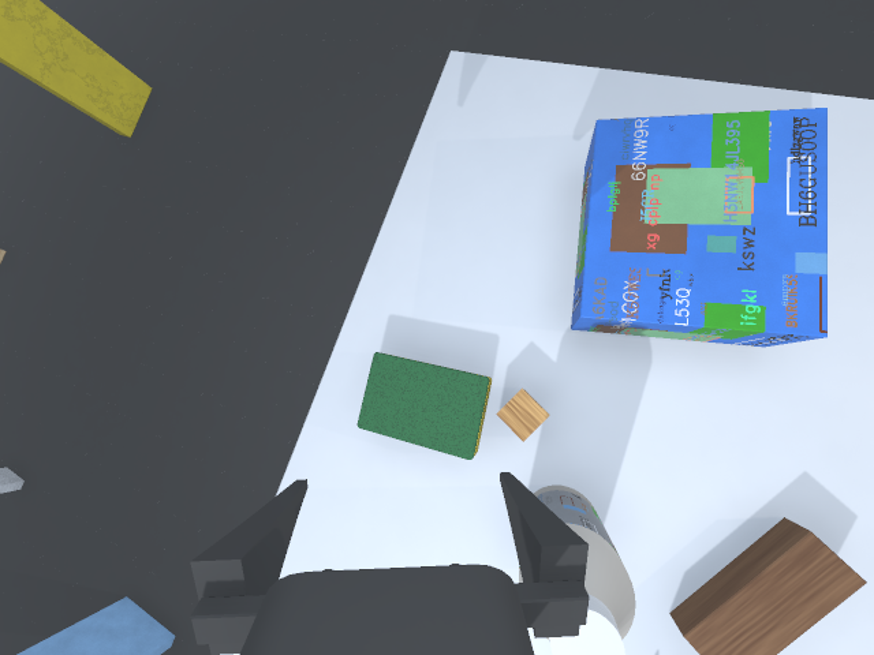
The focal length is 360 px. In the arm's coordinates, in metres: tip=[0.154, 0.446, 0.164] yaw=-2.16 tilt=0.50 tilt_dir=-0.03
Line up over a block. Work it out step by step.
Block: at (766, 595)
Where the gripper would land: (462, 435)
Gap right in the image ≈ 0.192 m
Gap up in the image ≈ -0.099 m
Image right, in the arm's axes = (cos(yaw), sin(yaw)) = (cos(-2.16), sin(-2.16)) = (-0.556, -0.831)
Image up, in the arm's axes = (-sin(yaw), cos(yaw)) = (0.831, -0.556)
Move = gap right × image right + gap up × image up = 0.192 × (-0.556, -0.831) + (-0.099) × (0.831, -0.556) = (-0.189, -0.105) m
Target = tip + move = (0.154, 0.446) + (-0.189, -0.105) = (-0.035, 0.341) m
Distance to move = √((-0.189)² + (-0.105)²) = 0.216 m
Lined up before moving (within 0.02 m)? 0.216 ≥ 0.02, so no
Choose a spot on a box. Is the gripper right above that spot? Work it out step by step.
Box: at (706, 228)
Where the gripper would land: (462, 435)
Gap right in the image ≈ 0.176 m
Gap up in the image ≈ 0.137 m
Image right, in the arm's axes = (cos(yaw), sin(yaw)) = (cos(-2.16), sin(-2.16)) = (-0.556, -0.831)
Image up, in the arm's axes = (-sin(yaw), cos(yaw)) = (0.831, -0.556)
Move = gap right × image right + gap up × image up = 0.176 × (-0.556, -0.831) + 0.137 × (0.831, -0.556) = (0.016, -0.222) m
Target = tip + move = (0.154, 0.446) + (0.016, -0.222) = (0.170, 0.224) m
Distance to move = √(0.016² + (-0.222)²) = 0.223 m
Lined up (within 0.02 m)? 0.223 ≥ 0.02, so no
